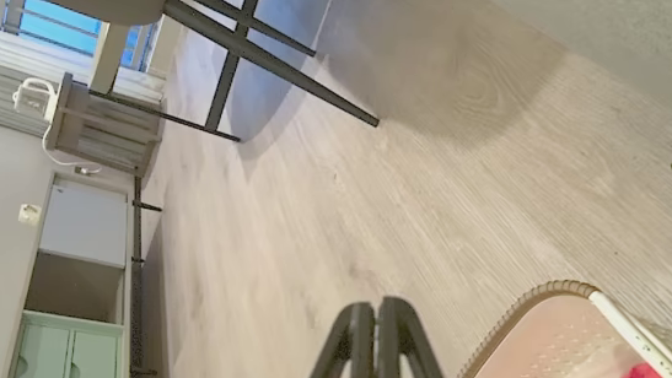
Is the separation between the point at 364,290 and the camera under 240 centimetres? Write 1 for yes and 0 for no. 1
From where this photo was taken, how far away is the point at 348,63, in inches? 52.3 inches
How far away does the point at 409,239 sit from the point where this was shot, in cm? 93.0 centimetres
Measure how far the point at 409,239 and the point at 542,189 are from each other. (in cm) 27.8 centimetres
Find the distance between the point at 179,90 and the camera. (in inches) 132.6 inches
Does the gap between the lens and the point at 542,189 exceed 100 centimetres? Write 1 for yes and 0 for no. 0
